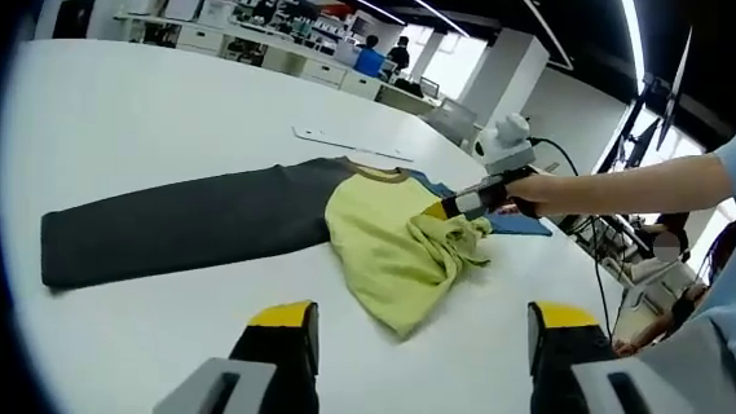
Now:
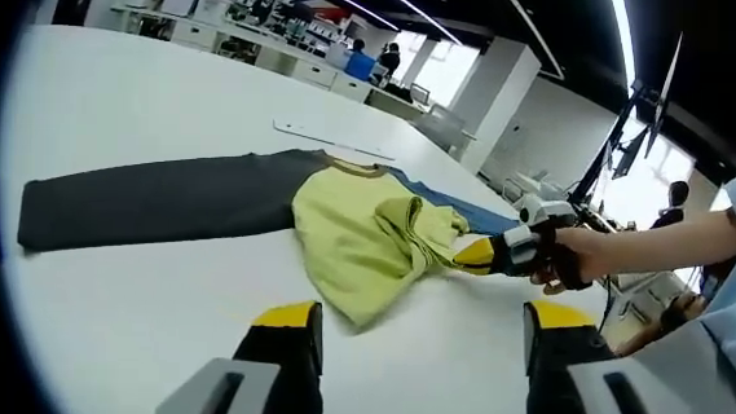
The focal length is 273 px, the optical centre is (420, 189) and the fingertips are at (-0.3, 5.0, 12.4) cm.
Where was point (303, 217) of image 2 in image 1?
[337, 231]
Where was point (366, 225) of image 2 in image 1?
[398, 234]
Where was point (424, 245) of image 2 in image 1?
[453, 249]
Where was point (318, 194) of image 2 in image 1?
[350, 206]
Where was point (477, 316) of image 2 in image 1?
[507, 317]
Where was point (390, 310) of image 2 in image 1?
[429, 319]
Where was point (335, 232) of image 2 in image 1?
[370, 243]
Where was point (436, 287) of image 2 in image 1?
[468, 292]
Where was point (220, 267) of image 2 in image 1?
[262, 289]
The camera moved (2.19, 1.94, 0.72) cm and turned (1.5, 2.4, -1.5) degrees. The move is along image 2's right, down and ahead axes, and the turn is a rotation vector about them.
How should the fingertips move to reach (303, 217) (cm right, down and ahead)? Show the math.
In image 1: (337, 231)
Lens distortion: too large to triangulate
Depth ~ 26.5 cm
Right of the camera ~ -12.3 cm
Down from the camera ~ 3.0 cm
From the fingertips = (right, down, depth) - fingertips = (-12.3, 3.0, 26.5) - (-0.3, 5.0, 12.4) = (-12.0, -2.0, 14.1) cm
Between the fingers? no
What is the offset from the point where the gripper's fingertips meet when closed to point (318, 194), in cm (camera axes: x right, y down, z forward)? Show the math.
In image 1: (350, 206)
Lens distortion: too large to triangulate
Depth ~ 32.4 cm
Right of the camera ~ -12.7 cm
Down from the camera ~ 0.7 cm
From the fingertips = (right, down, depth) - fingertips = (-12.7, 0.7, 32.4) - (-0.3, 5.0, 12.4) = (-12.4, -4.3, 20.0) cm
Between the fingers? no
